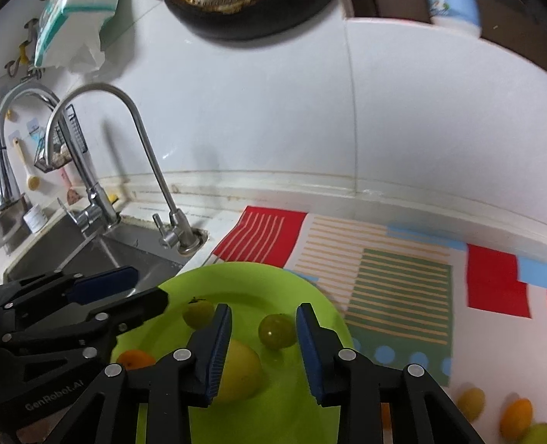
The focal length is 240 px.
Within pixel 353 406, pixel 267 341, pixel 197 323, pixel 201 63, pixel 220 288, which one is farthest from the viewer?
pixel 201 63

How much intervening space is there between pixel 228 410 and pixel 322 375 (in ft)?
0.390

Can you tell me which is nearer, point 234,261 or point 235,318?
point 235,318

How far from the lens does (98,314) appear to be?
0.297 feet

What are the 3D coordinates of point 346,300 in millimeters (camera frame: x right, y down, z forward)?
(69, 72, 204)

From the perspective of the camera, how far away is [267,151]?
0.990ft

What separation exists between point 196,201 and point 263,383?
318 millimetres

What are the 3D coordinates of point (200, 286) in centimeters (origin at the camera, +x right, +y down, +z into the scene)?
(-7.4, 6.5, 22.5)

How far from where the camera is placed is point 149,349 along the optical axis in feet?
0.576

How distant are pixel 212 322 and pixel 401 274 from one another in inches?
7.74

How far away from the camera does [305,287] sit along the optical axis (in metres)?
0.201

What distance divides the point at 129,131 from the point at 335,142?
1.273 ft

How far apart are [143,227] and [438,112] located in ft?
1.615

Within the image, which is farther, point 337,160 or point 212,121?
point 212,121

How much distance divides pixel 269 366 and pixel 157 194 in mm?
404

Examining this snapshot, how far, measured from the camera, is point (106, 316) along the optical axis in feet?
0.302

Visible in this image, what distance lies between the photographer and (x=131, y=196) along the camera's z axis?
0.494 metres

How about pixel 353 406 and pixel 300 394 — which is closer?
pixel 353 406

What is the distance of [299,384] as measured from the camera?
0.466ft

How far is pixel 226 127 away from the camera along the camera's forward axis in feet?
0.990

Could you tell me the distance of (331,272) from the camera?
234 mm

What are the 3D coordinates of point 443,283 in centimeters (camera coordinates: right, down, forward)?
(17.5, 5.8, 19.1)

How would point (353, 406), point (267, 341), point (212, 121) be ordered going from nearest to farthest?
point (353, 406), point (267, 341), point (212, 121)
